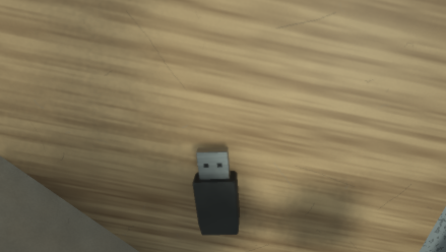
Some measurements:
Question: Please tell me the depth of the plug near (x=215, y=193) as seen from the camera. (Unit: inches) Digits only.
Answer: 5.1

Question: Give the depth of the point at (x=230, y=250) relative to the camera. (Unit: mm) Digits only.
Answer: 153

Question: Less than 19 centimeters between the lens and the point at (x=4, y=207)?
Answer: yep

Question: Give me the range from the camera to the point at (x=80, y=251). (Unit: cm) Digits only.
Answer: 13.5

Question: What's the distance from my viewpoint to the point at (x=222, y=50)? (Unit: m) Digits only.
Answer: 0.120

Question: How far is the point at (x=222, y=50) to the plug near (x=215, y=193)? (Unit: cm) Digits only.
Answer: 5.4

